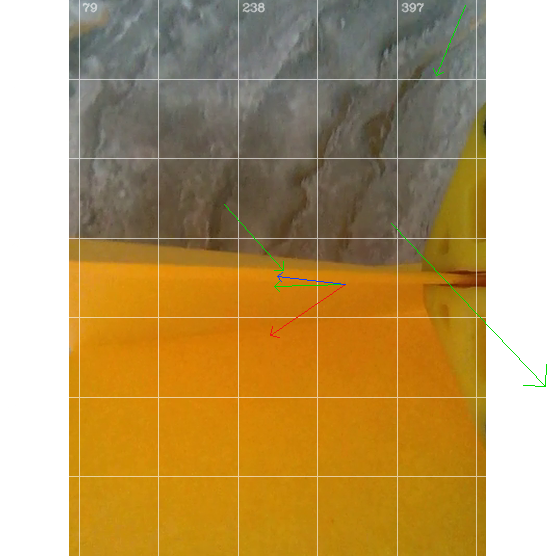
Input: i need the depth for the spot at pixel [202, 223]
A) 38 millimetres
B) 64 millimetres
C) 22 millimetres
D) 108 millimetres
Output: D
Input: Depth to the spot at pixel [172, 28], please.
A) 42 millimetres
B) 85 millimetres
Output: B
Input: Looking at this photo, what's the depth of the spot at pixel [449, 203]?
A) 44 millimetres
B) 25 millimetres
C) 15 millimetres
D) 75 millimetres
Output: D
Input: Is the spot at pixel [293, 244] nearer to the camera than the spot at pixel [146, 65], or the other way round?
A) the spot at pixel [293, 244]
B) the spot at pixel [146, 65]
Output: B
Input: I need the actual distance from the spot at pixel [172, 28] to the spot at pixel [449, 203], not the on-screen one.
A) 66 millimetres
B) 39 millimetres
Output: A
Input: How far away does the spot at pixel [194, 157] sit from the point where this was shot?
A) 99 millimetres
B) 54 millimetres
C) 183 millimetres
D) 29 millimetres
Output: A
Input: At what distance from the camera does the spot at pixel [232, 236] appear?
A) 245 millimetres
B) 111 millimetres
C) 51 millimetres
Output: B
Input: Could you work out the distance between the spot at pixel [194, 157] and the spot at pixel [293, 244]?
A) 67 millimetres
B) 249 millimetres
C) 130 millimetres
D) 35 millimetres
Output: D
